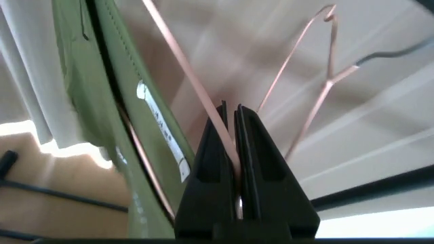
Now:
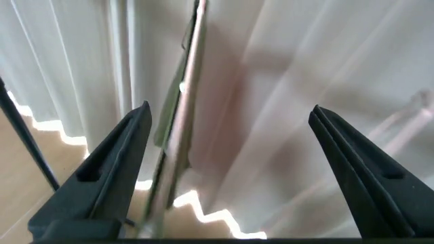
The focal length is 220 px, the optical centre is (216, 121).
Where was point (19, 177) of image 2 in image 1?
out of view
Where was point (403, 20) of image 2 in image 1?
out of view
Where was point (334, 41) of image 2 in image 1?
out of view
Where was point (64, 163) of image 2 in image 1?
out of view
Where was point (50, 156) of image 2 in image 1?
out of view
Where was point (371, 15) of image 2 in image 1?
out of view
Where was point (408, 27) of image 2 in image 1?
out of view
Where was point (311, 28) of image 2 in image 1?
out of view
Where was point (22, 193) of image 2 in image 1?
out of view
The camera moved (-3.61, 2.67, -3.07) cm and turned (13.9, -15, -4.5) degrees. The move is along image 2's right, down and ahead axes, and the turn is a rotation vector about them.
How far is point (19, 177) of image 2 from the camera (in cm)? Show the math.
Match in image 1: out of view, so can't triangulate
Depth ≈ 85.0 cm
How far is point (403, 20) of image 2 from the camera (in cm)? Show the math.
Match in image 1: out of view, so can't triangulate
Depth ≈ 29.7 cm
